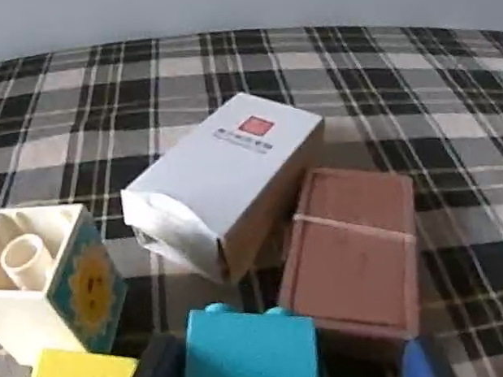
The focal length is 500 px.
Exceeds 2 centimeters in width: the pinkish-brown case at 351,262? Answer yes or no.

Yes.

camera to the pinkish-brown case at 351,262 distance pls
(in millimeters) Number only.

156

